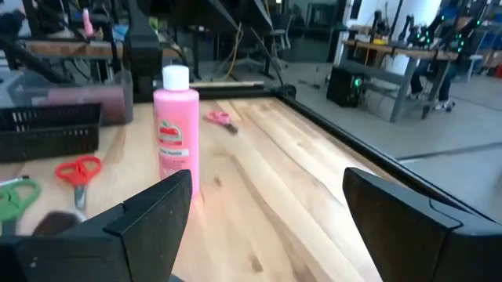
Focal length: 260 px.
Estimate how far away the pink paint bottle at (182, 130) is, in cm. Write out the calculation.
Real size ≈ 4.5 cm
Opposite edges: (157, 131), (198, 130)
Size in the image = √((198 − 157)² + (131 − 130)²) = 41 px
Depth = focal length × real size / size in the image = 260 × 4.5 / 41 = 28.5 cm
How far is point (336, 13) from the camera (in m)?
4.90
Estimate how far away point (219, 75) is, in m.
3.82
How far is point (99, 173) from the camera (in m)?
0.36
